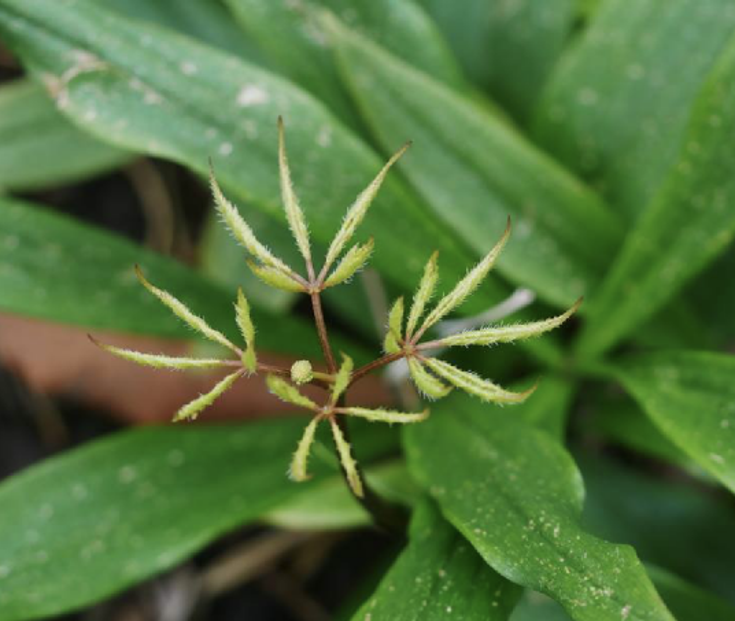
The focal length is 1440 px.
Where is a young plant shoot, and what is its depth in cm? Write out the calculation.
Location: (343, 374)
Endpoints: (100, 346), (557, 325)
Span in the image = sqrt((557 - 100)^2 + (346 - 325)^2) = 457 px
Actual span ≈ 8.5 cm
Distance from the camera = focal length * actual span / span in the image = 1440 * 8.5 / 457 = 26.8 cm
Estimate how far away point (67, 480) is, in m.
0.39
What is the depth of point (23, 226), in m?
0.38
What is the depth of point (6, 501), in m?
0.38
